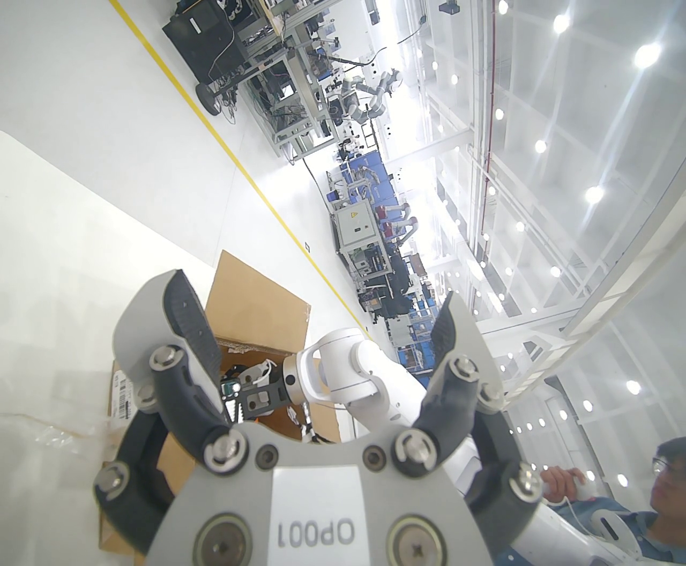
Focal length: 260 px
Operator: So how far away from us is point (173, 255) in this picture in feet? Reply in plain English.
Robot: Point (173, 255) lies at roughly 1.8 ft from the camera.
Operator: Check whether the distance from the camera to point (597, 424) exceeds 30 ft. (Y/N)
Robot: N
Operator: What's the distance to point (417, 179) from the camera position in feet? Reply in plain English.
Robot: The scene depth at point (417, 179) is 21.4 ft.
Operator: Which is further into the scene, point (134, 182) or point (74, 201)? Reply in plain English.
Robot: Depth comparison of point (134, 182) and point (74, 201): the farther is point (134, 182).
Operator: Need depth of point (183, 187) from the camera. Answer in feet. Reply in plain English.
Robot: Point (183, 187) appears at a camera distance of 5.1 ft.
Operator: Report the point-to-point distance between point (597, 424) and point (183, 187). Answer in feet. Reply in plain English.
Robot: The estimated distance from point (183, 187) to point (597, 424) is 27.9 ft.
